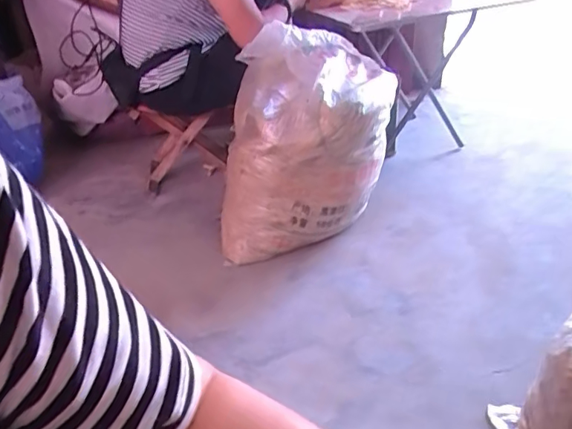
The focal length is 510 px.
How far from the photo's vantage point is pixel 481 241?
50.97 inches

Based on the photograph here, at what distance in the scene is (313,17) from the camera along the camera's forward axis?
137.9 cm

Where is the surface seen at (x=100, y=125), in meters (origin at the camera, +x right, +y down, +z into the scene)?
(-0.660, -0.316, 1.806)

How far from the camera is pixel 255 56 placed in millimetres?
1192

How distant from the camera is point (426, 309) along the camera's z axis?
107.6 centimetres

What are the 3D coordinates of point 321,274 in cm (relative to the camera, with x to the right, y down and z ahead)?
(8.2, 13.9, 117.6)

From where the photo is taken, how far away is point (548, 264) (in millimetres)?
1210

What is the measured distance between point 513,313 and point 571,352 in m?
0.342

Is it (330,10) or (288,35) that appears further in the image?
(330,10)

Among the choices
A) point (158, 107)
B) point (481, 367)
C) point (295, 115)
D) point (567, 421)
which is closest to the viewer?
point (567, 421)

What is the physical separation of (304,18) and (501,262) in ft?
2.676

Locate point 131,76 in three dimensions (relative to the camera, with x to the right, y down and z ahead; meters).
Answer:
(-0.410, -0.365, 1.343)

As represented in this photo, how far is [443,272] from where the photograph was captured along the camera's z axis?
3.874ft

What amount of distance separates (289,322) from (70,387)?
0.916 metres

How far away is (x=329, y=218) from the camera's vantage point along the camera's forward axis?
1.208 m

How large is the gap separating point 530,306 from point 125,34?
3.894 feet

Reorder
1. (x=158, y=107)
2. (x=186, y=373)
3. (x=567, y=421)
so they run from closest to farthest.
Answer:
(x=186, y=373) < (x=567, y=421) < (x=158, y=107)

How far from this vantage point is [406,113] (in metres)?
1.928

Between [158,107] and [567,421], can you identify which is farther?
[158,107]

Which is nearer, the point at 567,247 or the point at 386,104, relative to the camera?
the point at 386,104

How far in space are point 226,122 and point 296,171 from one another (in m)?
0.735

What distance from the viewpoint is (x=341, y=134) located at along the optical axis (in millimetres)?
1086

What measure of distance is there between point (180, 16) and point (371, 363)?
902 mm
